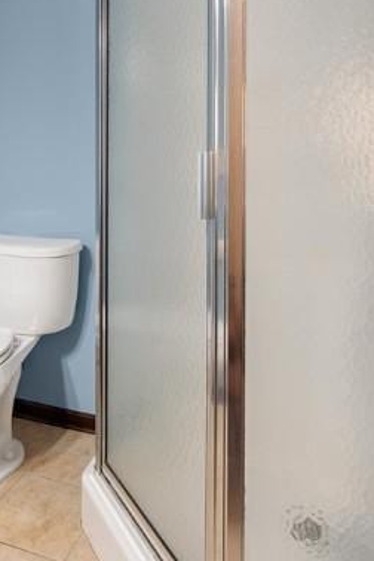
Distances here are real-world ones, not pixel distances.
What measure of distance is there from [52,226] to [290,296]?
118 centimetres

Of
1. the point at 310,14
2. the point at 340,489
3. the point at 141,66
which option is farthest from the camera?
the point at 141,66

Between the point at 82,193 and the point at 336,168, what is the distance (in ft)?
3.77

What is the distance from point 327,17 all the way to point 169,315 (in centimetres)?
66

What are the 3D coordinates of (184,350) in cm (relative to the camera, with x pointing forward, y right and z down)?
(107, -1, 13)

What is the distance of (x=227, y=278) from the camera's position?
0.88 m

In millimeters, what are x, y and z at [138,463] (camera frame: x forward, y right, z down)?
(1282, -126, 420)

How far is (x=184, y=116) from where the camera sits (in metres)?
0.97

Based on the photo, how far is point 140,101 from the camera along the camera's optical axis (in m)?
1.14

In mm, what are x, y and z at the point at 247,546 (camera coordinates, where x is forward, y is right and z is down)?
(956, 89, 429)

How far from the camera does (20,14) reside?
1665 mm

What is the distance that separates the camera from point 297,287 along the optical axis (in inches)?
34.6

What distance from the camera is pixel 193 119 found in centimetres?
94

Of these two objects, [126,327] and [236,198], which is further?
[126,327]

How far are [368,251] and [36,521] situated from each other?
117 cm

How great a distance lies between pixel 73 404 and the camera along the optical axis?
6.39 feet

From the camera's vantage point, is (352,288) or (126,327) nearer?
(352,288)

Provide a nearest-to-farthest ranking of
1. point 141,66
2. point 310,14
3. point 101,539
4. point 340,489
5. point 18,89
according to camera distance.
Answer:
1. point 310,14
2. point 340,489
3. point 141,66
4. point 101,539
5. point 18,89

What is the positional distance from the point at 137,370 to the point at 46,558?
52cm

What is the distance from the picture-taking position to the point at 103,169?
1320 millimetres

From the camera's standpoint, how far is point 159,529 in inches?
46.8

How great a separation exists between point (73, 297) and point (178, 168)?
853mm
